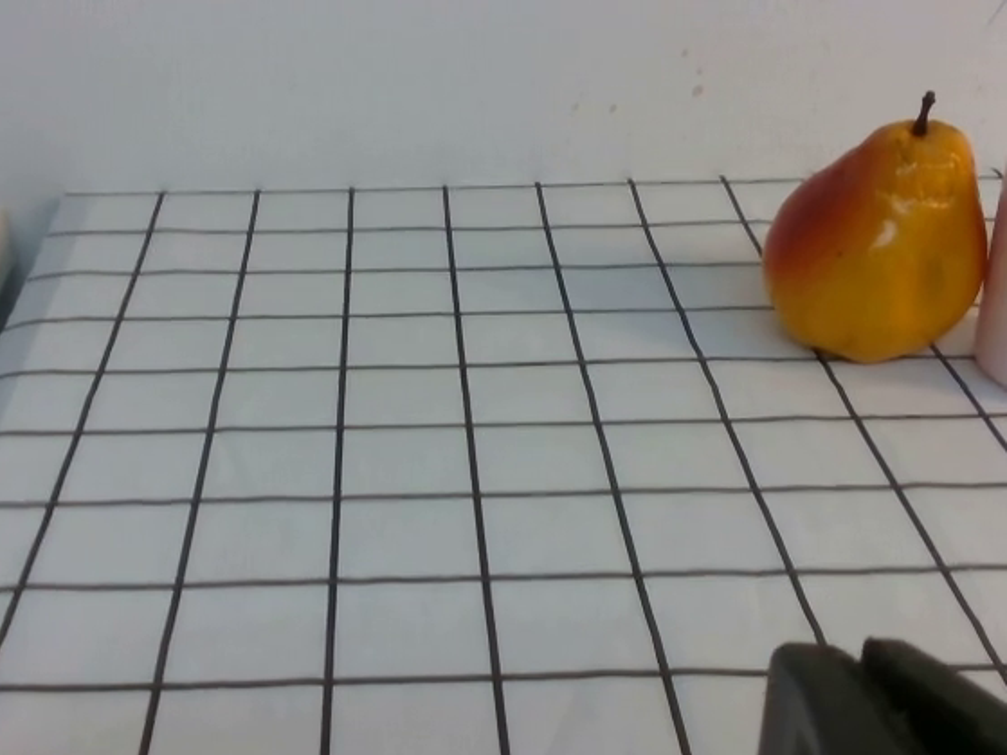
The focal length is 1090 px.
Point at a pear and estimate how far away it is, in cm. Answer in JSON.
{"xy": [878, 249], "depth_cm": 42.5}
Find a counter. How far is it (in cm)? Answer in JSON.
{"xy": [343, 541], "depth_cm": 37.6}
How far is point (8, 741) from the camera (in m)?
0.310
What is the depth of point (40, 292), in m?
0.509
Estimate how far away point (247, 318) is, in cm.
49.3
